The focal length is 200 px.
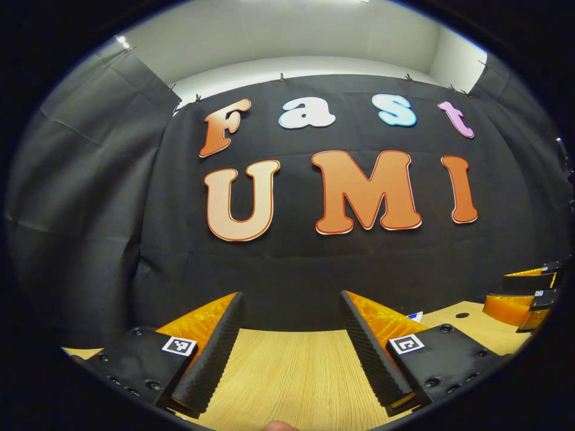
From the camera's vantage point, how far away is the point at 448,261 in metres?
0.543

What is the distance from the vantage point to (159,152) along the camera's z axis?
89.1 centimetres

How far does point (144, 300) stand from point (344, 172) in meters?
1.195

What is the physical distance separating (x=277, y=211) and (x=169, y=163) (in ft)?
2.260

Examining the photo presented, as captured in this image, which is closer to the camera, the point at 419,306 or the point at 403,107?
the point at 419,306

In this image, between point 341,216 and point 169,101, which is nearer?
point 341,216

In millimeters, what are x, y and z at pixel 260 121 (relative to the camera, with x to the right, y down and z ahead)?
(-135, -539, 858)

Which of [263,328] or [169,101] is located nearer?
[263,328]

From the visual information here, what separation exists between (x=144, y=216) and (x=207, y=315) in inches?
39.19

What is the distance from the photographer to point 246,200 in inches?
30.14

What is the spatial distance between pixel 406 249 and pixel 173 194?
1060 mm

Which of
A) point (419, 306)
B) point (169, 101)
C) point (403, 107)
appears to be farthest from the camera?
point (169, 101)

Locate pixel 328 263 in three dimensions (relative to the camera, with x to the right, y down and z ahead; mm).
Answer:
(144, 190, 645)

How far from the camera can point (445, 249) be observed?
1.832 ft

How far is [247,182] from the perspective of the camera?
786 mm

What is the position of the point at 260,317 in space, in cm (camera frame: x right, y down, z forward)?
(-10.4, 44.6, 63.8)

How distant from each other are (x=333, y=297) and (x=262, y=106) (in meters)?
1.090

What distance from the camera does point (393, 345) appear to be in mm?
60

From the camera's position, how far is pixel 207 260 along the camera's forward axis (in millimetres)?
732

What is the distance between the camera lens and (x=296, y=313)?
62.1 cm

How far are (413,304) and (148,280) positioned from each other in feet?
3.936

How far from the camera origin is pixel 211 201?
0.792m

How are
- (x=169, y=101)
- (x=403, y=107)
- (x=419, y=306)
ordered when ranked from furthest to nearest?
(x=169, y=101) → (x=403, y=107) → (x=419, y=306)
